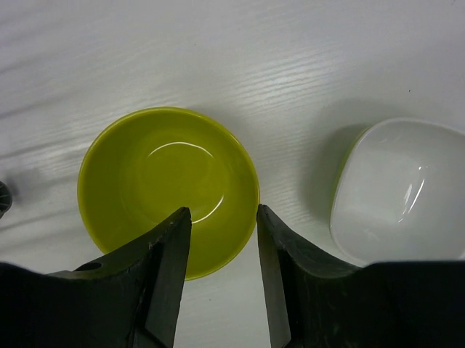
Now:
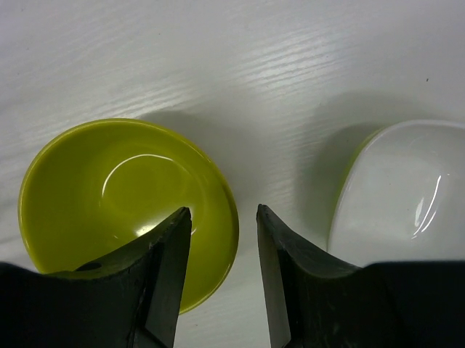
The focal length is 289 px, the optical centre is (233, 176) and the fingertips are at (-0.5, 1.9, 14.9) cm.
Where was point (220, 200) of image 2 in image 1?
[240, 184]
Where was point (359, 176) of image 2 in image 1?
[354, 167]
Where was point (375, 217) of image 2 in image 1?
[368, 202]
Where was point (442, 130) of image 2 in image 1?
[421, 129]
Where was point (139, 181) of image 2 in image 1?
[170, 166]
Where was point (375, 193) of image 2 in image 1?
[368, 182]
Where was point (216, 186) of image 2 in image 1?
[238, 170]
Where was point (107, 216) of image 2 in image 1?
[141, 196]
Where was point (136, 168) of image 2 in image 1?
[167, 155]
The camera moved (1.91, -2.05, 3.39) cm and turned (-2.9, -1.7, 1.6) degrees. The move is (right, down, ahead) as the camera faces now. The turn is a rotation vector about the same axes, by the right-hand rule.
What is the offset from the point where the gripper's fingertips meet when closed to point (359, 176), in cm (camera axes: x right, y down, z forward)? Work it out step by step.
Match in image 1: (354, 167)
Lens distortion: small
Corrected for the turn = (354, 167) rotated by (2.9, 1.7, -1.6) degrees = (364, 149)
Disparity in y = 149 - 176 = -27 px
Pixels from centre = 149 - 176 = -27 px
Depth = (focal length * move down - pixels from centre * move ahead) / disparity = (289 * (-2.05) - (-27) * 3.39) / (-27) = (-592.45 - (-91.53)) / (-27) = -500.92 / (-27) = 18.6 cm
Right of the camera = (x - centre x) * depth / focal length = (359 - 233) * 18.6 / 289 = 8.1 cm
Down from the camera = (y - centre y) * depth / focal length = (176 - 176) * 18.6 / 289 = 0.0 cm
From the fingertips = (right, down, depth) - fingertips = (8.1, 0.0, 18.6) - (-0.5, 1.9, 14.9) = (8.6, -1.9, 3.7) cm
Between the fingers? no
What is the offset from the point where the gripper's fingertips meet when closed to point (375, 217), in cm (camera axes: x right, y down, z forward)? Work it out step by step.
Match in image 1: (368, 202)
Lens distortion: small
Corrected for the turn = (368, 202) rotated by (2.9, 1.7, -1.6) degrees = (379, 184)
Disparity in y = 184 - 217 = -33 px
Pixels from centre = 184 - 176 = 8 px
Depth = (focal length * move down - pixels from centre * move ahead) / disparity = (289 * (-2.05) - 8 * 3.39) / (-33) = (-592.45 - 27.12) / (-33) = -619.57 / (-33) = 18.8 cm
Right of the camera ≈ 9.4 cm
Down from the camera ≈ 2.7 cm
From the fingertips = (right, down, depth) - fingertips = (9.4, 2.7, 18.8) - (-0.5, 1.9, 14.9) = (9.9, 0.8, 3.9) cm
Between the fingers? no
